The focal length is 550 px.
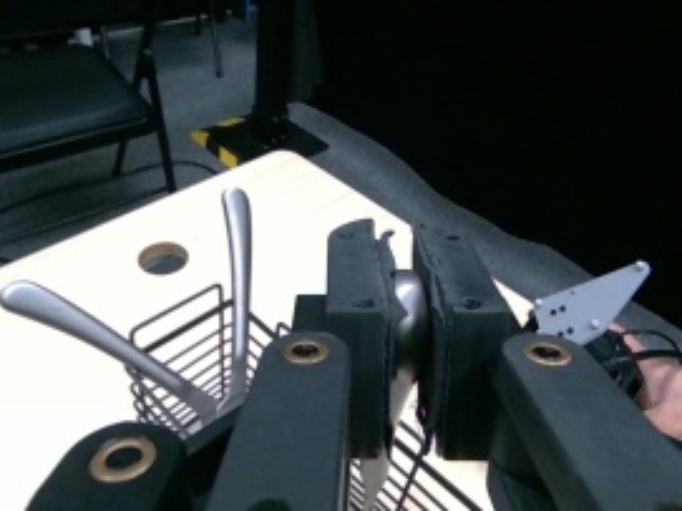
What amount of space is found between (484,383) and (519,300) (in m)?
0.518

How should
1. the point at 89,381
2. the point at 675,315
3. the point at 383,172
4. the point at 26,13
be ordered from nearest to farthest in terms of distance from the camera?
the point at 89,381 < the point at 26,13 < the point at 675,315 < the point at 383,172

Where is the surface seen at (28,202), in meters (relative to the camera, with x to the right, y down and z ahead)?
(-0.874, -0.149, 1.538)

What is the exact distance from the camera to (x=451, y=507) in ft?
1.319

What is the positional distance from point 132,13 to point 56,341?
84.8 centimetres

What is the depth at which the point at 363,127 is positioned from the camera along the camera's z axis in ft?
5.708

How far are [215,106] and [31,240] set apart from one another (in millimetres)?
893

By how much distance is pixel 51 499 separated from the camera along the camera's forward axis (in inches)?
2.05

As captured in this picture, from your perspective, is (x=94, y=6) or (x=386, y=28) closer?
(x=94, y=6)

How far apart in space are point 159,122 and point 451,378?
126.8 cm

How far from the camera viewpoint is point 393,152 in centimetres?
171.3

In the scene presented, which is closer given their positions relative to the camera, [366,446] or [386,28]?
[366,446]

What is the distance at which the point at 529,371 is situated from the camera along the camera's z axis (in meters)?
0.068

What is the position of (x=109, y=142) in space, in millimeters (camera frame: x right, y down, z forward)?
(-494, -242, 1169)

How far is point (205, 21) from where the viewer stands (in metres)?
2.611

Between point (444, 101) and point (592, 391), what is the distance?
4.819 ft

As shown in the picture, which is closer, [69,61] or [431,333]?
[431,333]

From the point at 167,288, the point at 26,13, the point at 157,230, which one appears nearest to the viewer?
the point at 167,288

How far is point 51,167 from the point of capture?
1.671 meters

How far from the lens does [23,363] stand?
0.454 metres

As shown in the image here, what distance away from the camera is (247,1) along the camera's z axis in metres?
2.428

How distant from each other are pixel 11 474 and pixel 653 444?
443 millimetres

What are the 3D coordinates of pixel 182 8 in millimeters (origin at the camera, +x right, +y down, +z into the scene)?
(-722, -1127, 2472)
